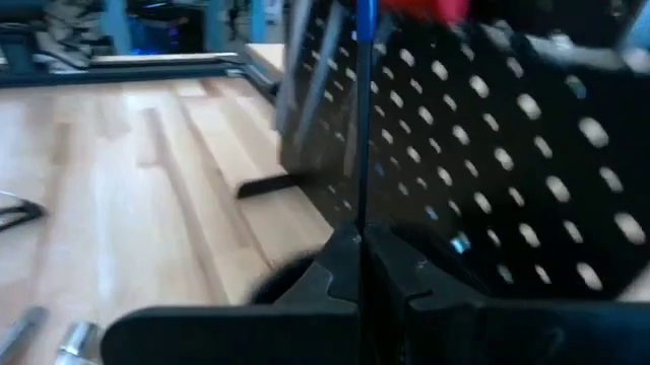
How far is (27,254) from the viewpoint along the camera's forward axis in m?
0.27

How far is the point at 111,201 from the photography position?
33.8cm

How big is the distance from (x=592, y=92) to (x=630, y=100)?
1.1 cm

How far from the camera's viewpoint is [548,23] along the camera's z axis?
0.12 m

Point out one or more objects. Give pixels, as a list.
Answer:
- thin screwdriver shaft (362, 122)

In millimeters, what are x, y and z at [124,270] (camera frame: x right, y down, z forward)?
(-165, 75, 270)

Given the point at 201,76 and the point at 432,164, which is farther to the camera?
the point at 201,76

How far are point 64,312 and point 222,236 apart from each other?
0.13 metres

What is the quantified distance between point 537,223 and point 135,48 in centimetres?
267.4

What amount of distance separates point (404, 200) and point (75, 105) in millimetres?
551

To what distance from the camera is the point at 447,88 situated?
0.550ft

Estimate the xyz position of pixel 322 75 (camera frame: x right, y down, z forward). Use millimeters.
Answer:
(-1, -70, 221)

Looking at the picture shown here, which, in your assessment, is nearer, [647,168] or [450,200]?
[647,168]

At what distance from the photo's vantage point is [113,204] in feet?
1.10

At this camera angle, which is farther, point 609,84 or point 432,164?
point 432,164

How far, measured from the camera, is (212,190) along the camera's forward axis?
1.220ft

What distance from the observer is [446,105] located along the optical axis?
0.559 ft

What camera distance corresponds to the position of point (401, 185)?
0.690 feet
